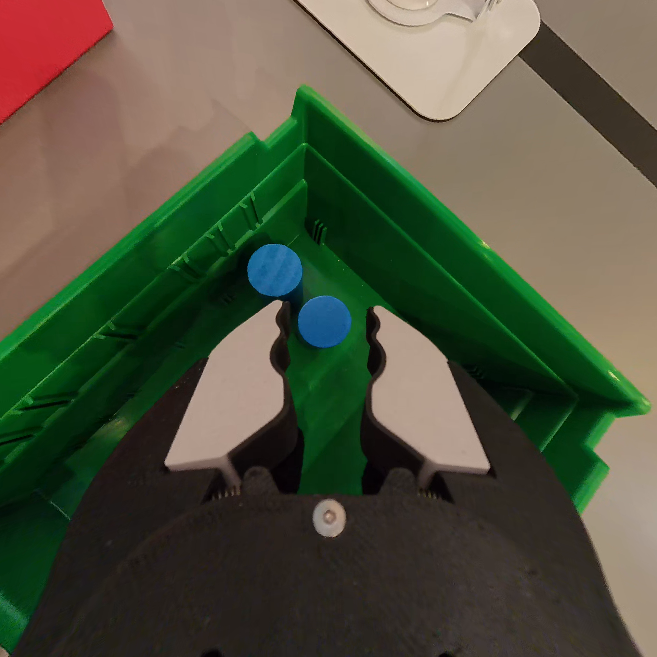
Estimate the extra distance from the camera to point column 610, row 454 compared with point column 29, row 396. Reply in plain English. 10.3 centimetres farther.
From where the camera stands, is point column 294, row 20 or point column 18, row 248 closer? Reply in plain English. That would be point column 18, row 248.
What's the range from the camera to point column 543, row 110? Reply in plain English. It's about 25.3 centimetres away.
